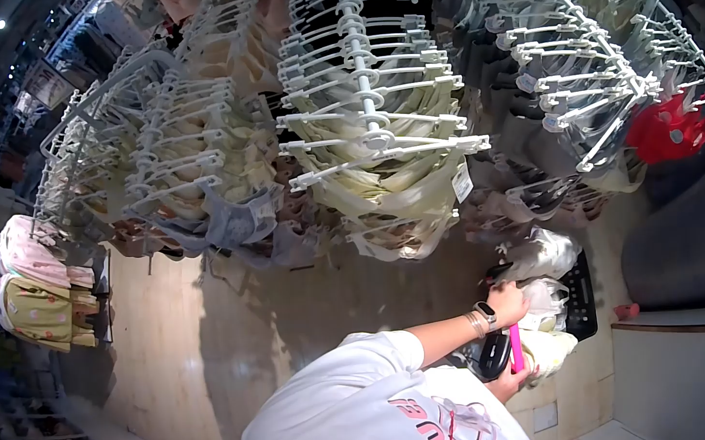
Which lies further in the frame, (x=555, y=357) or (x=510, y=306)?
(x=555, y=357)

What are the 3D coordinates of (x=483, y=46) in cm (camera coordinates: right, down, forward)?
(26.8, -35.9, 49.6)

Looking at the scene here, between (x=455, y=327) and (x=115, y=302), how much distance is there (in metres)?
2.770

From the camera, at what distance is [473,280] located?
4.450 feet

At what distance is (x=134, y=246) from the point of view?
972 mm

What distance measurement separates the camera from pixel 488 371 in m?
0.508

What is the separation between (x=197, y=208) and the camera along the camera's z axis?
0.589 m

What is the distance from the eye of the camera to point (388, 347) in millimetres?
392

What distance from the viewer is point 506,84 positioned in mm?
457

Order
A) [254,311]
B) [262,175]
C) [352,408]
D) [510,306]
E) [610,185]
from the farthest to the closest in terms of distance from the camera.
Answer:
[254,311] → [610,185] → [262,175] → [510,306] → [352,408]

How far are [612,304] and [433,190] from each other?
143.3 centimetres

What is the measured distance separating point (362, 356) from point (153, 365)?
7.092ft

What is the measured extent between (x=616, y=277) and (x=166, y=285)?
2.849 meters

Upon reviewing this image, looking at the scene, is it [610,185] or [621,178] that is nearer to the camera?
[621,178]

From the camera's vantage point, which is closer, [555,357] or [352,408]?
[352,408]

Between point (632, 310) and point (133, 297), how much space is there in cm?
340.3

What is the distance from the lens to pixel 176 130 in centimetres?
60.8

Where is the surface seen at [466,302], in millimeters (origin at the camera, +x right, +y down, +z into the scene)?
(558, 415, 1361)

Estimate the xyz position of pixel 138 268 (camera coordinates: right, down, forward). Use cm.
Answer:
(-172.5, 40.9, 191.6)

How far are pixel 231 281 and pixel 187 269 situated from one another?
1.279ft

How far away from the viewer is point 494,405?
1.283 feet

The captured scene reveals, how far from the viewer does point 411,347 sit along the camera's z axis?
0.433m

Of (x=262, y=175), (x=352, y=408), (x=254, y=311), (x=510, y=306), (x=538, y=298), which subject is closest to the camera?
(x=352, y=408)
